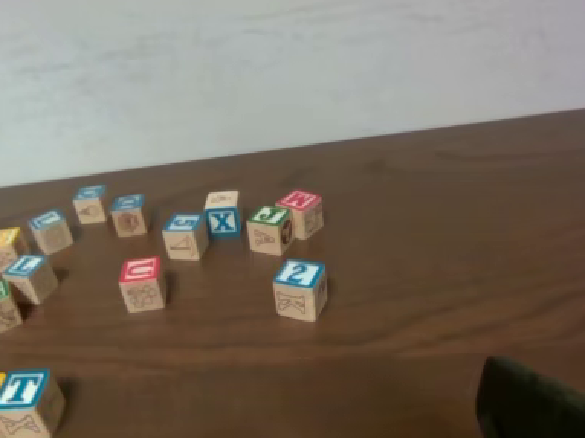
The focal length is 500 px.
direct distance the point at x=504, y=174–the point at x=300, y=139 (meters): 0.226
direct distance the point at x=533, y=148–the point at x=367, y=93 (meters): 0.181
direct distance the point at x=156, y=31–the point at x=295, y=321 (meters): 0.371
